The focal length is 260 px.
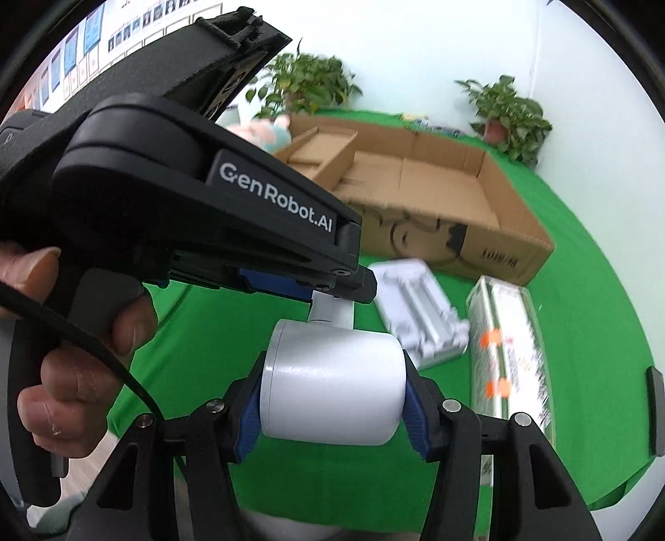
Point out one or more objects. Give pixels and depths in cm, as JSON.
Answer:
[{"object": "white phone stand", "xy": [420, 308], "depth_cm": 21.9}, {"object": "green-and-white carton", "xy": [511, 350], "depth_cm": 17.3}]

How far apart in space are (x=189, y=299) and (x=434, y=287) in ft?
0.835

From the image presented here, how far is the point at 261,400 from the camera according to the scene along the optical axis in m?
0.088

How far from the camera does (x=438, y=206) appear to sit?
0.389 m

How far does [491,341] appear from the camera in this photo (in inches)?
7.06

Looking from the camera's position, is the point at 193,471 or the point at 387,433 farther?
the point at 387,433

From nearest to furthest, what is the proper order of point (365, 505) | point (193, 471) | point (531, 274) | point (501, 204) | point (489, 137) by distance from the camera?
point (193, 471), point (365, 505), point (531, 274), point (501, 204), point (489, 137)

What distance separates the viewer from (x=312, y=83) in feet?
2.967

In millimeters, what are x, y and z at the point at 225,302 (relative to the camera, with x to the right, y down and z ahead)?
(-109, 14, 241)

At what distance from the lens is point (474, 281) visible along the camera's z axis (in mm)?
275

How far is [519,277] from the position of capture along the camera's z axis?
0.246m

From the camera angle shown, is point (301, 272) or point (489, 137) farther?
point (489, 137)

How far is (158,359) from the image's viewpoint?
0.191 m

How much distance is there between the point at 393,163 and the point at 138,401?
59.4 centimetres

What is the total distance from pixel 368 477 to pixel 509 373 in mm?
133

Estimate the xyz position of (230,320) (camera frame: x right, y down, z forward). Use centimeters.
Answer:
(-9.8, 3.0, 22.7)

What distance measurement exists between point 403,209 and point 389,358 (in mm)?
171

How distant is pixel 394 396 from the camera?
0.307 ft
